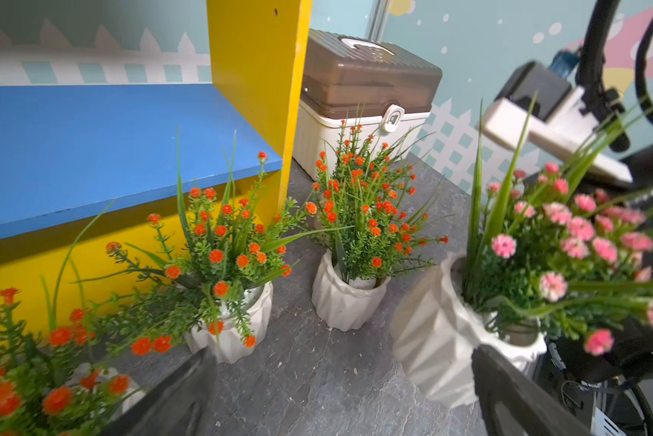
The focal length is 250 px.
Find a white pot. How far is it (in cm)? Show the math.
Pixel: (346, 304)
Endpoints: (314, 281), (375, 310)
Size in the image = √((375 − 314)² + (310 − 281)²) = 68 px
Actual size ≈ 8.1 cm
Distance = focal length × actual size ÷ size in the image = 250 × 8.1 ÷ 68 = 29.8 cm
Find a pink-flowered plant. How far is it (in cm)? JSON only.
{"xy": [560, 276], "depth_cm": 12.7}
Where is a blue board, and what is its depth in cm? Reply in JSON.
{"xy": [76, 148], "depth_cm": 22.4}
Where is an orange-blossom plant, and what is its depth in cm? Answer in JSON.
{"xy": [361, 193], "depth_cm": 25.2}
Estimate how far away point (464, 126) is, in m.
0.67
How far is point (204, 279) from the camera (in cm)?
17.9
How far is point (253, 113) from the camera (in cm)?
31.6
